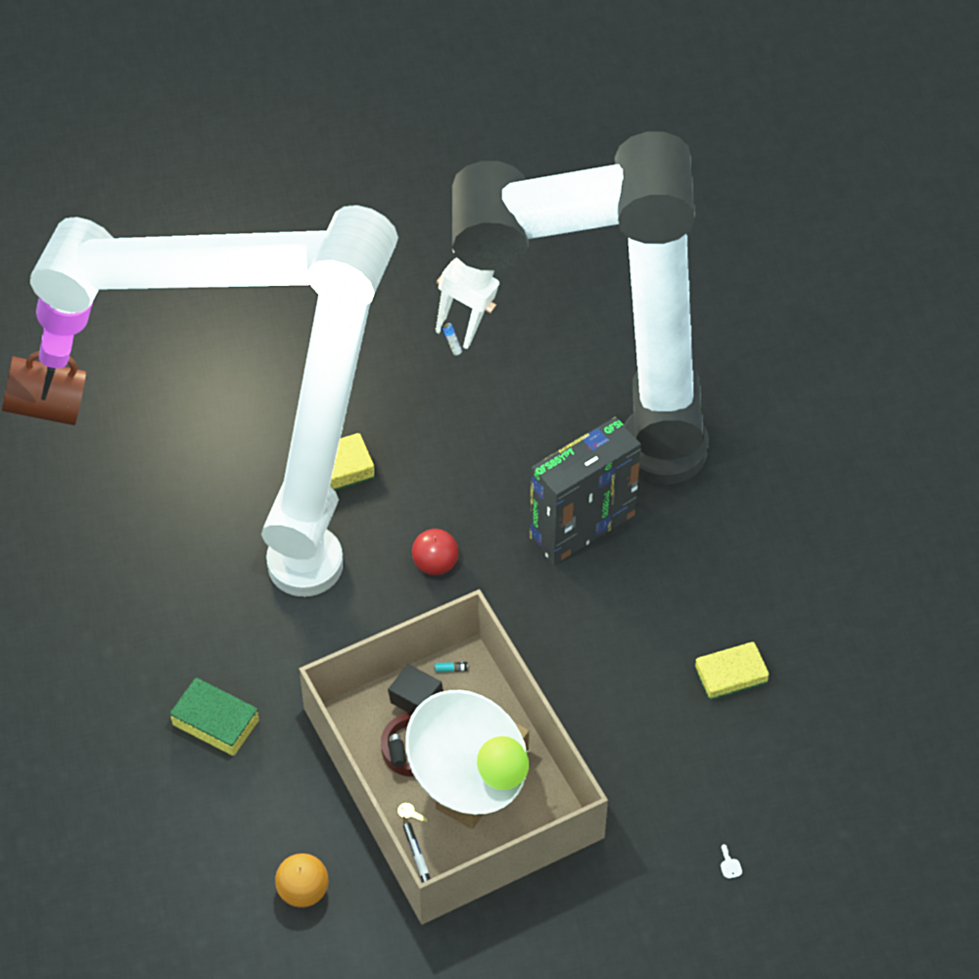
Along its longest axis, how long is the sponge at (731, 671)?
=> I'd guess 0.10m.
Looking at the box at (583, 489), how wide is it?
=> That'd be about 0.21m.
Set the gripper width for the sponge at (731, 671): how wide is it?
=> Around 0.07m, I'd say.
